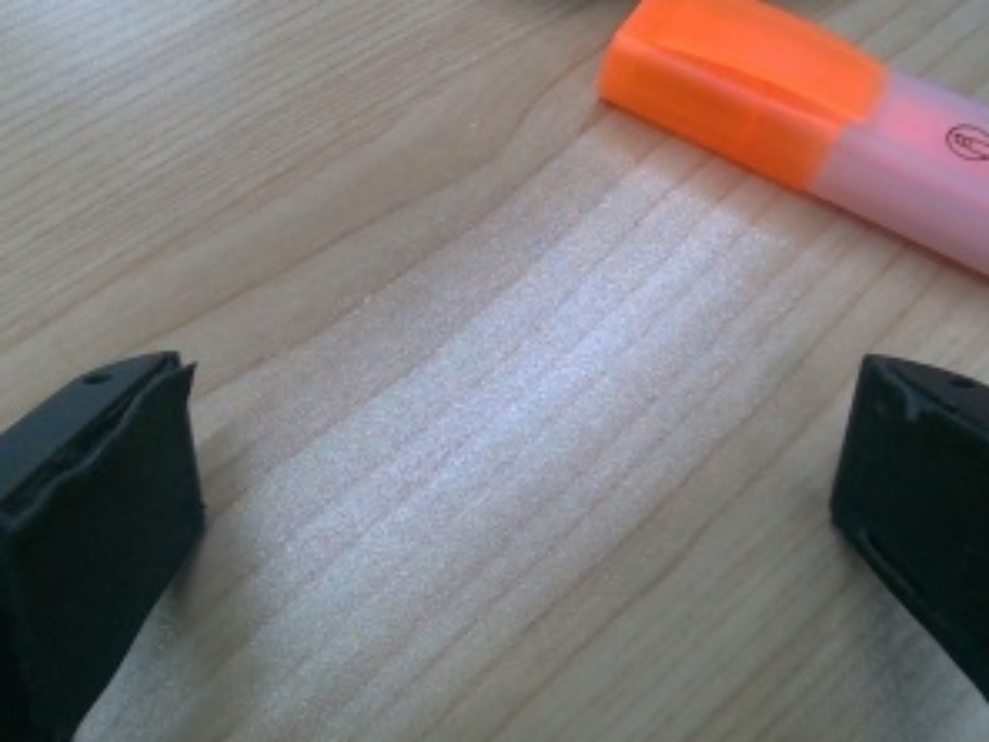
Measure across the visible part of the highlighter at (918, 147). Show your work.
True span ≈ 2.3 cm
Endpoints: (883, 227), (943, 93)
Span in the image = √((943 − 883)² + (227 − 93)²) = 147 px
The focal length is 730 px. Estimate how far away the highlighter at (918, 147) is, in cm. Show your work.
Distance = focal length × true span ÷ span in the image = 730 × 2.3 ÷ 147 = 11.4 cm
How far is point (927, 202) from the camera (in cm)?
10.9
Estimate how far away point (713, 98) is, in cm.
11.6
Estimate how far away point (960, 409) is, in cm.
7.4
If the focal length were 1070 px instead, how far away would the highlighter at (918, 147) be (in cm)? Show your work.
Distance = focal length × true span ÷ span in the image = 1070 × 2.3 ÷ 147 = 16.7 cm
